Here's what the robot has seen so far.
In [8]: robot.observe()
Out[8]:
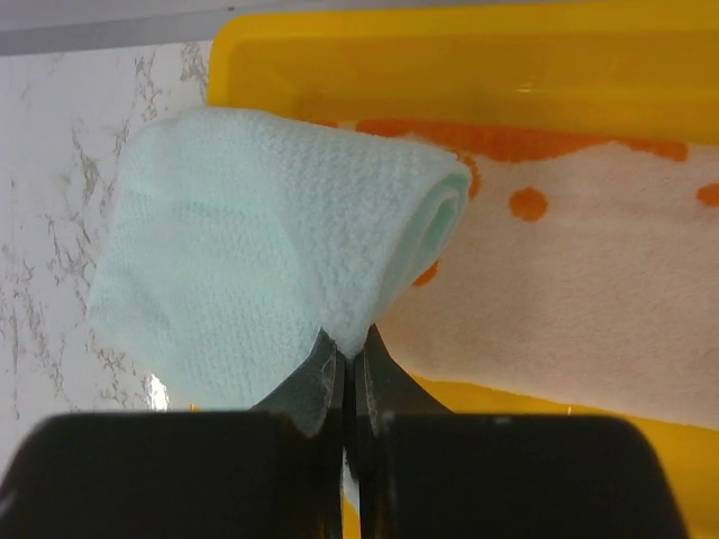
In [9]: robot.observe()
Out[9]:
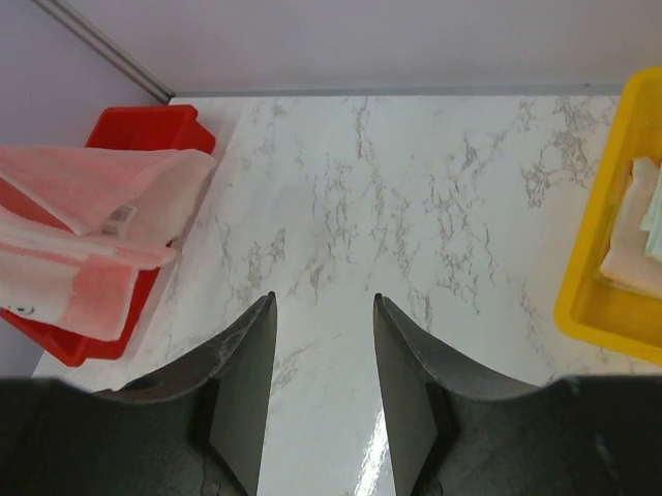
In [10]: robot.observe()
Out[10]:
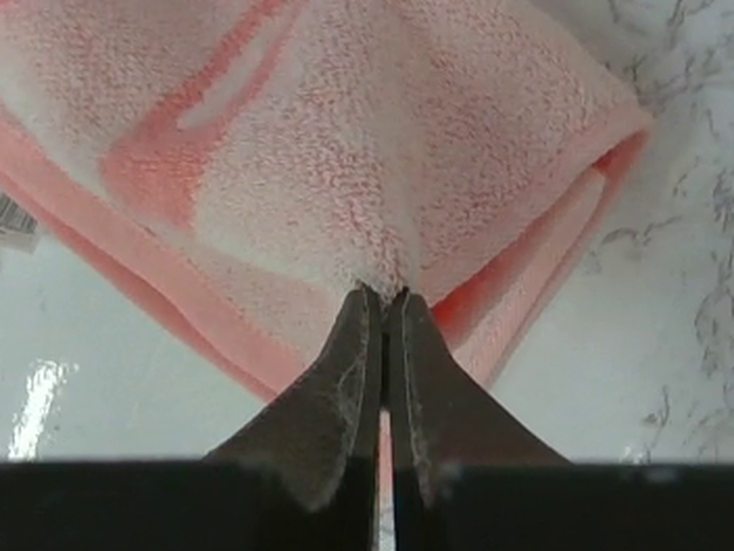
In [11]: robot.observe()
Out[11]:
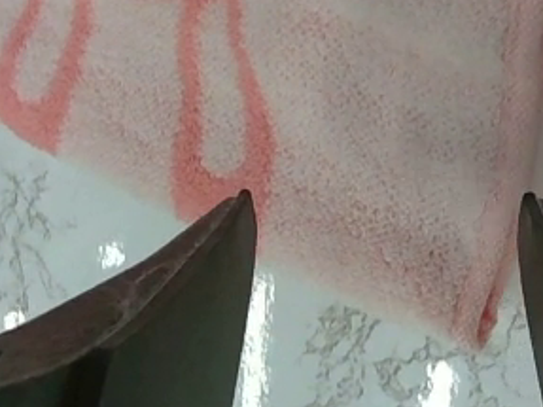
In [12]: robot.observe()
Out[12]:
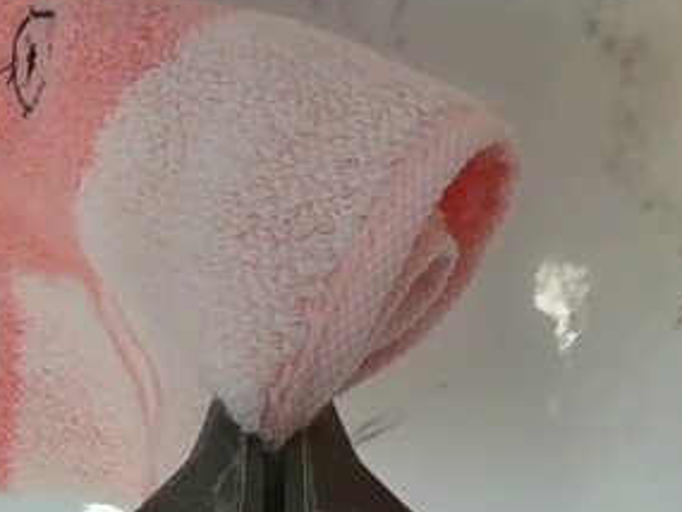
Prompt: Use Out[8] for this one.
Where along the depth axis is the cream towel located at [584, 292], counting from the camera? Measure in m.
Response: ~0.197 m

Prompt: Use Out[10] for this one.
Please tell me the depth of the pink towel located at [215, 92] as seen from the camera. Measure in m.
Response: ~0.182 m

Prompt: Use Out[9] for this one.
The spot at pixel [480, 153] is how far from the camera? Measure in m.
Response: ~0.463 m

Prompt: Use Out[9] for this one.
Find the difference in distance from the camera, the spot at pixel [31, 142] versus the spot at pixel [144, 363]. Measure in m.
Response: ~0.117 m

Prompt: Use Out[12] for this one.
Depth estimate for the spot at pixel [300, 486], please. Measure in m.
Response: ~0.100 m

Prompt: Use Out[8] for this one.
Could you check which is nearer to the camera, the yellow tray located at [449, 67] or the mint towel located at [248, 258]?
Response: The mint towel

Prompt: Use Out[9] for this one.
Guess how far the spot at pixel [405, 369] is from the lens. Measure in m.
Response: ~0.088 m

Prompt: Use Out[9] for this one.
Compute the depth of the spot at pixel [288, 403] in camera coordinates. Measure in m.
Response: ~0.468 m

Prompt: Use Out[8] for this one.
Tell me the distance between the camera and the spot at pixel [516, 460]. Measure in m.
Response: ~0.032 m

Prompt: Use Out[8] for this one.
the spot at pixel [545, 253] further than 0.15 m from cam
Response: Yes

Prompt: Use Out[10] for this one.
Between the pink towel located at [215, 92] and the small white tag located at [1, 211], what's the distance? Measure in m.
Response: ~0.154 m

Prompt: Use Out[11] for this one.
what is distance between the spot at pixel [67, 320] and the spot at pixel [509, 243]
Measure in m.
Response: ~0.107 m

